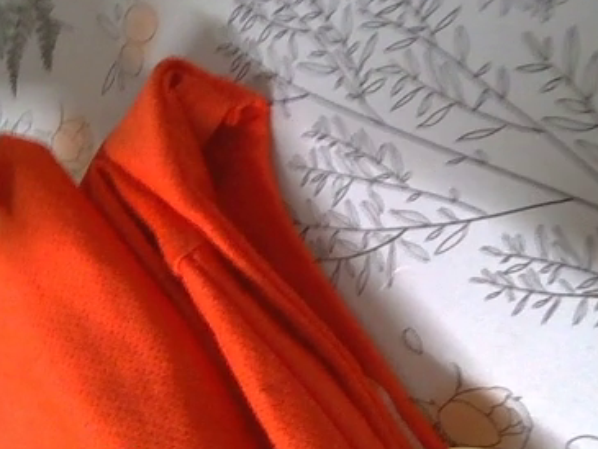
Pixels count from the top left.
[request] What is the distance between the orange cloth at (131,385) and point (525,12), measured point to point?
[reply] 10.7 cm
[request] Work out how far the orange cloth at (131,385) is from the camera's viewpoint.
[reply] 13.0 cm
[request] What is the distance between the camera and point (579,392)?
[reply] 12.3 cm
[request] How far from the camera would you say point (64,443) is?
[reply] 13.8 cm
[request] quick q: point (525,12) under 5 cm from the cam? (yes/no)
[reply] no
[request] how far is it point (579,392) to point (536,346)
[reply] 1.1 cm
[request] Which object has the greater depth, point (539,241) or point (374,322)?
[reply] point (374,322)
